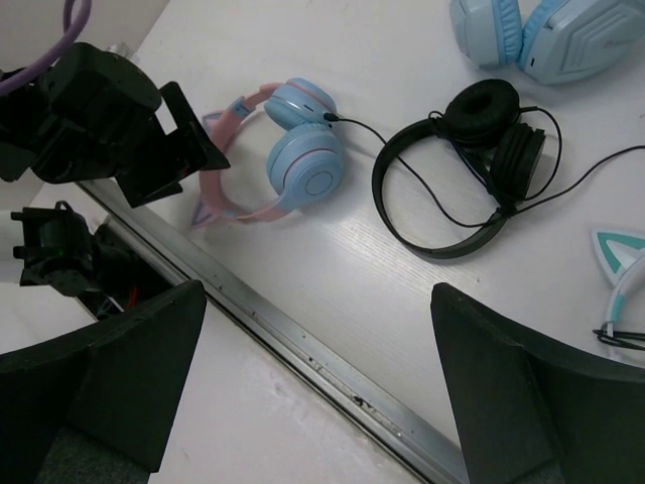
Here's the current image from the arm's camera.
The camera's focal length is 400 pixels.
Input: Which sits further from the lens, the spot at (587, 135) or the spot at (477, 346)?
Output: spot at (587, 135)
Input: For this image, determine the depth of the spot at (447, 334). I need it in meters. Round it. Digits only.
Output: 0.13
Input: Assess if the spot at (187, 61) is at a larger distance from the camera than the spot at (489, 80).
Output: yes
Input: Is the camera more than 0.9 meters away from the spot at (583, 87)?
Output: no
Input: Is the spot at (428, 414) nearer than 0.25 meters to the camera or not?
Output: no
